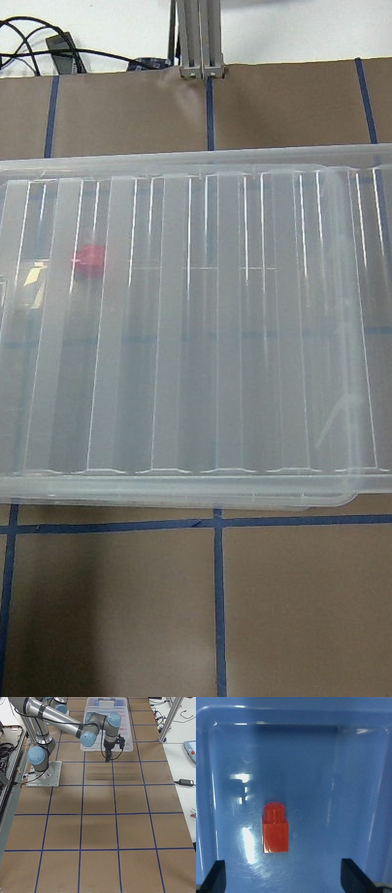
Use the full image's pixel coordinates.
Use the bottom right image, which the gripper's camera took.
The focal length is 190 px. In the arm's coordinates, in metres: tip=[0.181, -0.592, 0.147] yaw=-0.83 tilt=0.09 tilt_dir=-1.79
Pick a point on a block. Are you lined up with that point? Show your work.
Block: pixel (275, 828)
Going straight down, the gripper lands at: (274, 833)
Error right in the picture ≈ 0.000 m
Error up in the picture ≈ 0.006 m
Picture right, in the arm's axes = (cos(yaw), sin(yaw)) = (cos(-0.83), sin(-0.83)) = (0.675, -0.738)
Picture up, in the arm's axes = (-sin(yaw), cos(yaw)) = (0.738, 0.675)
Move = error right × picture right + error up × picture up = 0.000 × (0.675, -0.738) + 0.006 × (0.738, 0.675) = (0.004, 0.004) m
Target = tip + move = (0.181, -0.592) + (0.004, 0.004) = (0.185, -0.588) m
Distance to move = √(0.004² + 0.004²) = 0.006 m
Lined up (within 0.02 m)? 0.006 < 0.02, so yes
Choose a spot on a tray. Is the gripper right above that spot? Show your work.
Tray: pixel (201, 778)
Going straight down, the gripper lands at: (274, 833)
Error right in the picture ≈ -0.086 m
Error up in the picture ≈ 0.066 m
Picture right, in the arm's axes = (cos(yaw), sin(yaw)) = (cos(-0.83), sin(-0.83)) = (0.675, -0.738)
Picture up, in the arm's axes = (-sin(yaw), cos(yaw)) = (0.738, 0.675)
Move = error right × picture right + error up × picture up = -0.086 × (0.675, -0.738) + 0.066 × (0.738, 0.675) = (-0.009, 0.108) m
Target = tip + move = (0.181, -0.592) + (-0.009, 0.108) = (0.172, -0.484) m
Distance to move = √((-0.009)² + 0.108²) = 0.108 m
Lined up (within 0.02 m)? 0.108 ≥ 0.02, so no
